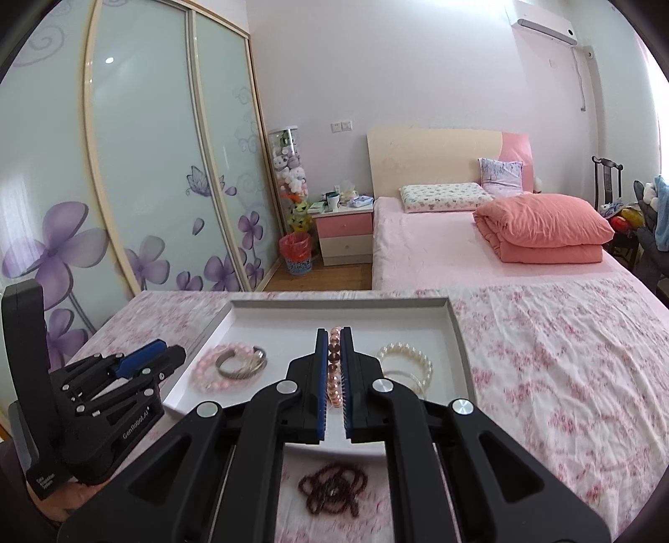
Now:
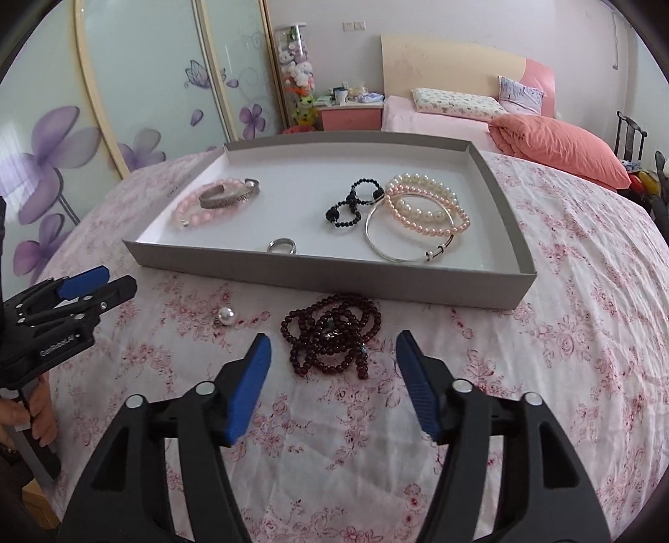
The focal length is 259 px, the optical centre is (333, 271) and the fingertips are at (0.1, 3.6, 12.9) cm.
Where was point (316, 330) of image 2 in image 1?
[323, 488]
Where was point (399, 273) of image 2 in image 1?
[381, 457]
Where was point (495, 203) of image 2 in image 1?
[463, 370]
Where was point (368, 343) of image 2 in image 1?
[359, 495]
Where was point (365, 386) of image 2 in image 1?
[357, 521]
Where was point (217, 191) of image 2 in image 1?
[230, 355]
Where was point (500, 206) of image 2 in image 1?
[465, 375]
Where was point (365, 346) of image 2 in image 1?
[356, 497]
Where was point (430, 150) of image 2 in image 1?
[412, 310]
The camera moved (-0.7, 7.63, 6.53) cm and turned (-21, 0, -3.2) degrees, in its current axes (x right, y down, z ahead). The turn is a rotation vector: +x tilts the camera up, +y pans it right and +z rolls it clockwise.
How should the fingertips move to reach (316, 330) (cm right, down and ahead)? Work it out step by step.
Match in image 1: (323, 488)
Lens distortion: too large to triangulate
Estimated depth ≈ 14.0 cm
Right of the camera = (x - centre x) × depth / focal length = (316 - 333) × 14.0 / 259 = -0.9 cm
Down from the camera = (y - centre y) × depth / focal length = (330 - 271) × 14.0 / 259 = 3.2 cm
From the fingertips = (right, down, depth) - fingertips = (-0.9, 3.2, 14.0) - (0.1, 3.6, 12.9) = (-1.0, -0.4, 1.1) cm
Between the fingers? maybe
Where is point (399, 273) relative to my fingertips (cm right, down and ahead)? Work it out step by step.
Match in image 1: (381, 457)
Lens distortion: too large to triangulate
Estimated depth ≈ 13.0 cm
Right of the camera = (x - centre x) × depth / focal length = (399 - 333) × 13.0 / 259 = 3.3 cm
Down from the camera = (y - centre y) × depth / focal length = (273 - 271) × 13.0 / 259 = 0.1 cm
From the fingertips = (right, down, depth) - fingertips = (3.3, 0.1, 13.0) - (0.1, 3.6, 12.9) = (3.2, -3.5, 0.1) cm
Between the fingers? no
